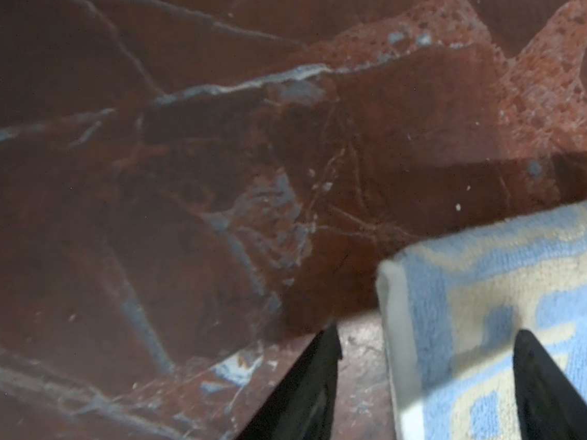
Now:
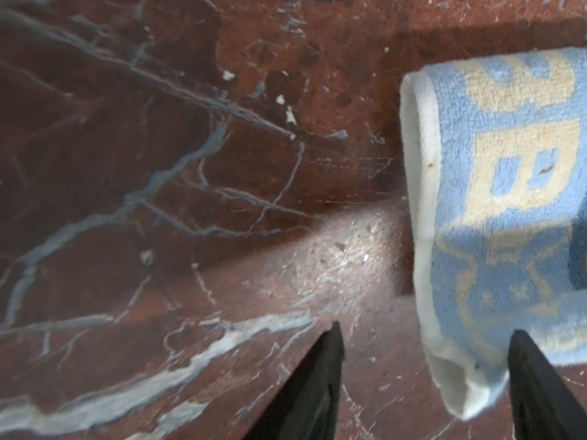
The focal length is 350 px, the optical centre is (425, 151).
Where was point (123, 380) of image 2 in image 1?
out of view
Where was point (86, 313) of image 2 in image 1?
out of view
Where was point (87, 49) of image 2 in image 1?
[179, 439]
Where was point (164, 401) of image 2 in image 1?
out of view
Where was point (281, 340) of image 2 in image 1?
out of view
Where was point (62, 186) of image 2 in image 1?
out of view
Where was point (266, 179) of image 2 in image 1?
out of view
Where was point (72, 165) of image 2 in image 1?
out of view
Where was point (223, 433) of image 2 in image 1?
out of view
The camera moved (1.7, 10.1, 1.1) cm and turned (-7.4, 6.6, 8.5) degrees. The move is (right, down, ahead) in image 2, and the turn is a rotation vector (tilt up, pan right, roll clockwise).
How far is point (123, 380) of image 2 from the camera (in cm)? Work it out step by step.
Same point in image 1: out of view, so can't triangulate
Estimated depth ~ 11.3 cm
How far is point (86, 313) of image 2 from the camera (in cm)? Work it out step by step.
Same point in image 1: out of view, so can't triangulate
Estimated depth ~ 10.5 cm
